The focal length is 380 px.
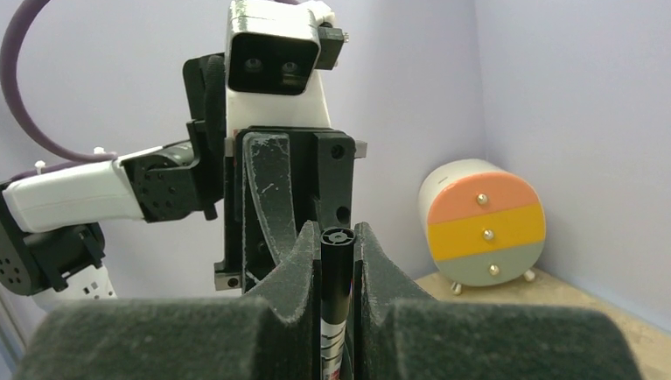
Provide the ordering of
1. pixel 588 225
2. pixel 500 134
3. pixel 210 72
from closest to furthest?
pixel 210 72
pixel 588 225
pixel 500 134

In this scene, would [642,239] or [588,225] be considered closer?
[642,239]

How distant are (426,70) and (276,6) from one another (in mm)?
720

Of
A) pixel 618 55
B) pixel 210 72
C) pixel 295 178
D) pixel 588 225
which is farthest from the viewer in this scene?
pixel 588 225

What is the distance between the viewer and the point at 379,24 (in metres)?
0.785

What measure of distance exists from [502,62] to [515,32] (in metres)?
0.068

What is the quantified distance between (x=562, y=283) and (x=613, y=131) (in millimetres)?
324

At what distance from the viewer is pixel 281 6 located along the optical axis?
0.592 feet

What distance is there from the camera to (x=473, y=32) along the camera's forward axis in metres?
0.850

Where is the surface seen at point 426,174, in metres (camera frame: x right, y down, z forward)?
(0.216, -0.036, 0.894)

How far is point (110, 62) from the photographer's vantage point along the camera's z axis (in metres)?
0.654

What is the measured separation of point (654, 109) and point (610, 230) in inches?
8.85

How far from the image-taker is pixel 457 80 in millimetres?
865

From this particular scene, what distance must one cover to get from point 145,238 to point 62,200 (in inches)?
15.35

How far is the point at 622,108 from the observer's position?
0.594 m

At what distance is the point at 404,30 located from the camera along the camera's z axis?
802mm

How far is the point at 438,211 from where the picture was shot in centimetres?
73.9

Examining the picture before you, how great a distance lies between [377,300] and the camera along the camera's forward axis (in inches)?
2.92

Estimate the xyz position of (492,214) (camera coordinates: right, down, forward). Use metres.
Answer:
(0.307, 0.049, 0.728)

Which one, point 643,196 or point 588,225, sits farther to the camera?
point 588,225

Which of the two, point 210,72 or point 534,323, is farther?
point 210,72

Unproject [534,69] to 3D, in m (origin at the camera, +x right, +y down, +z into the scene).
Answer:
(0.394, -0.238, 0.737)
